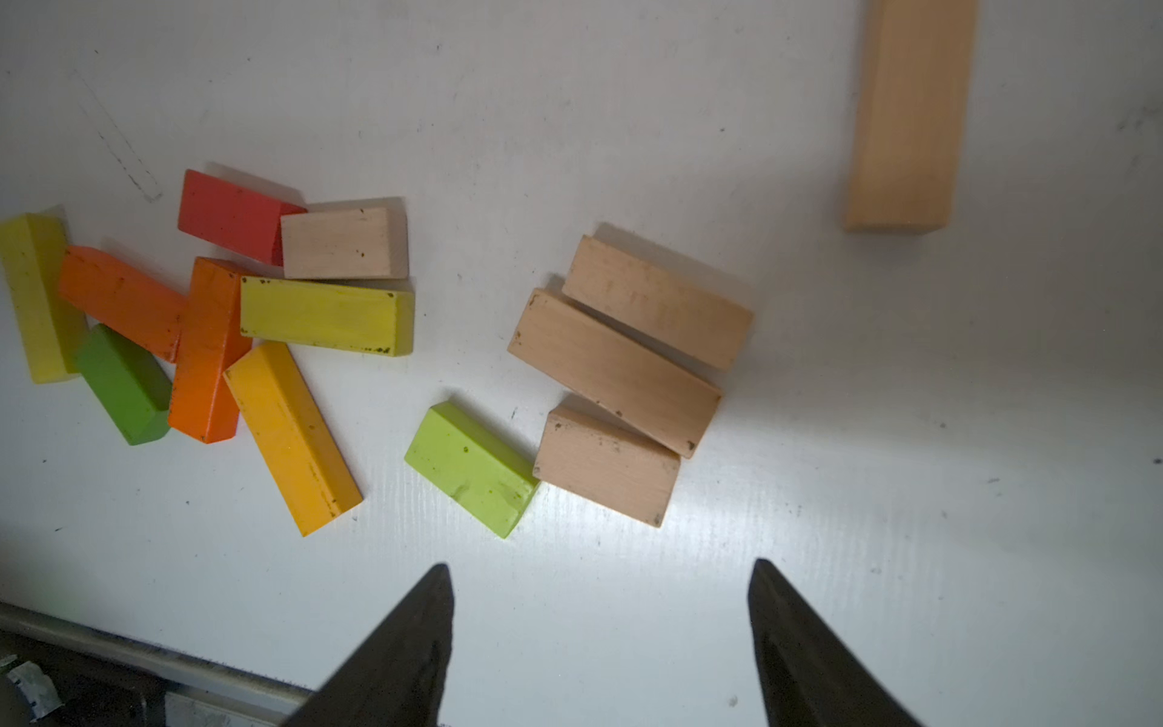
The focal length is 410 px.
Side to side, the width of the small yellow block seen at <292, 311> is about twenty-nine millimetres.
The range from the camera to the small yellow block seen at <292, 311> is two hundred four millimetres.
